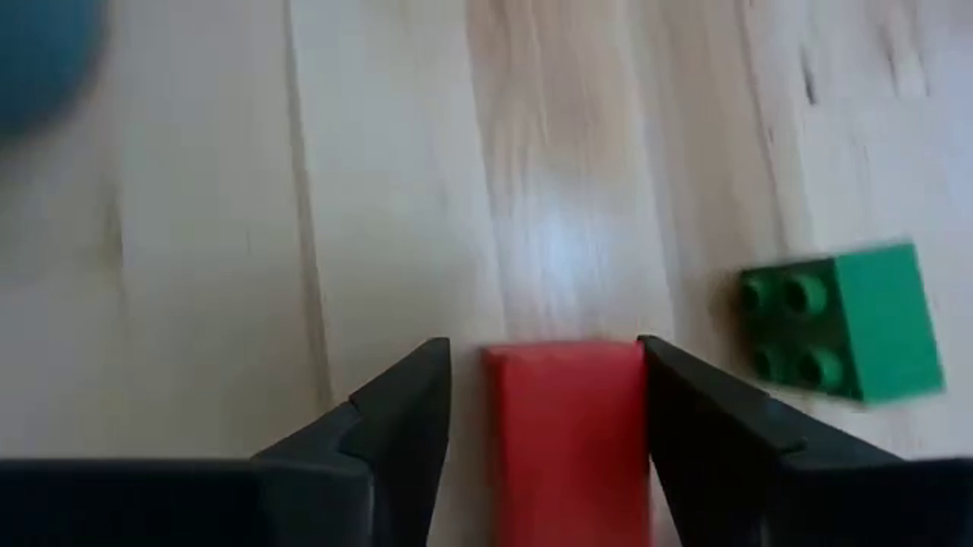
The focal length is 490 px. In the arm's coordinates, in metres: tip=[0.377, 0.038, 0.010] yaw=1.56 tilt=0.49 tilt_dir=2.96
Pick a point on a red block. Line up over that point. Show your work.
Red block: pixel (567, 433)
Spot straight below the gripper: (540, 360)
Gap right in the picture: about 0.002 m
Gap up in the picture: about -0.013 m
Picture right, in the arm's axes = (cos(yaw), sin(yaw)) = (cos(1.56), sin(1.56)) = (0.011, 1.000)
Picture up, in the arm's axes = (-sin(yaw), cos(yaw)) = (-1.000, 0.011)
Move = gap right * picture right + gap up * picture up = 0.002 * (0.011, 1.000) + (-0.013) * (-1.000, 0.011) = (0.013, 0.002) m
Target = tip + move = (0.377, 0.038) + (0.013, 0.002) = (0.390, 0.040) m
Distance to move = sqrt(0.013^2 + 0.002^2) = 0.013 m
Lined up before the move (within 0.02 m)? 0.013 < 0.02, so yes
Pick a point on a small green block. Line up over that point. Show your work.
Small green block: pixel (847, 322)
Spot straight below the gripper: (540, 360)
Gap right in the picture: about 0.059 m
Gap up in the picture: about 0.008 m
Picture right, in the arm's axes = (cos(yaw), sin(yaw)) = (cos(1.56), sin(1.56)) = (0.011, 1.000)
Picture up, in the arm's axes = (-sin(yaw), cos(yaw)) = (-1.000, 0.011)
Move = gap right * picture right + gap up * picture up = 0.059 * (0.011, 1.000) + 0.008 * (-1.000, 0.011) = (-0.007, 0.059) m
Target = tip + move = (0.377, 0.038) + (-0.007, 0.059) = (0.370, 0.097) m
Distance to move = sqrt((-0.007)^2 + 0.059^2) = 0.059 m
Lined up before the move (within 0.02 m)? 0.059 >= 0.02, so no
